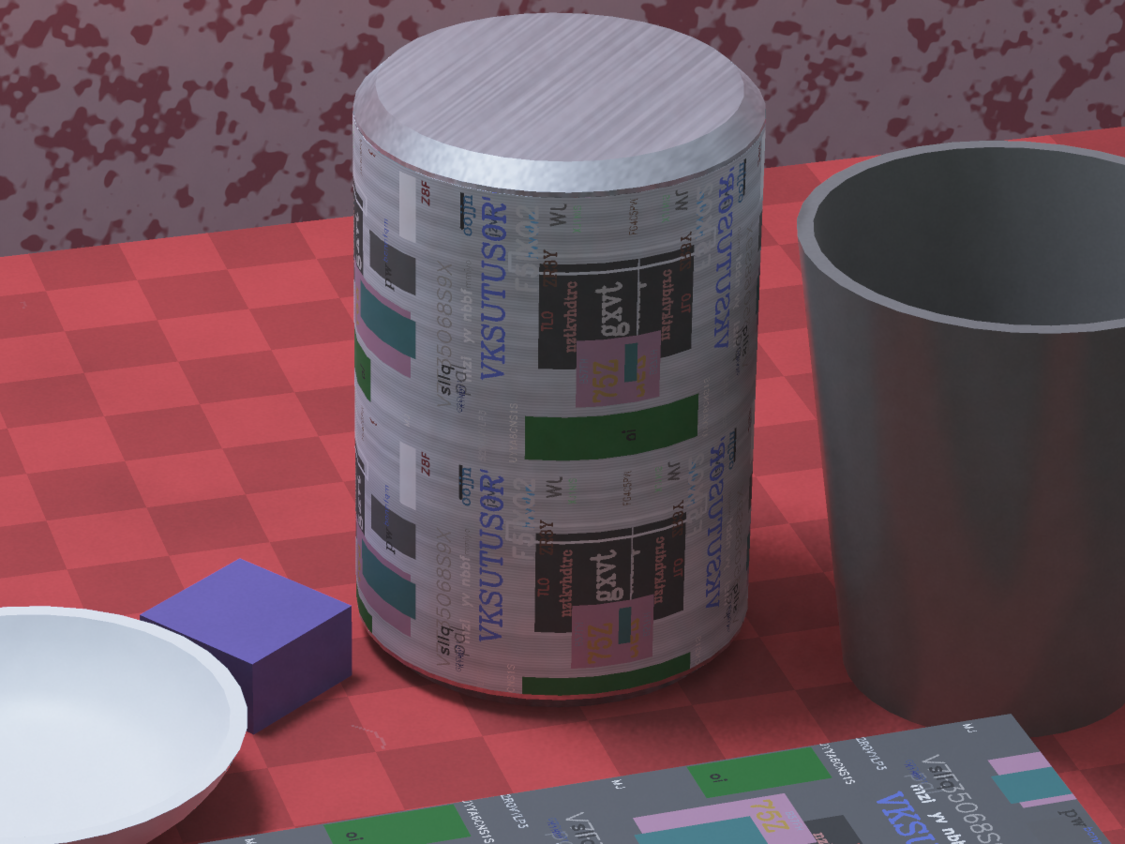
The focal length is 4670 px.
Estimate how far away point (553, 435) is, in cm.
82.6
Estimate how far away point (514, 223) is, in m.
0.808
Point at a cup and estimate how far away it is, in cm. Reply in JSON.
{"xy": [974, 427], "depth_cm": 81.1}
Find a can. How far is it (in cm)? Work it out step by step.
Pixel: (555, 354)
Endpoints: (559, 13), (559, 706)
Apparent span = 706 − 13 = 693 px
Actual span ≈ 12.8 cm
Distance = focal length × actual span ÷ apparent span = 4670 × 12.8 ÷ 693 = 86.3 cm
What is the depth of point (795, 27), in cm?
114.9
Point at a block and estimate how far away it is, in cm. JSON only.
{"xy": [264, 636], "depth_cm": 84.9}
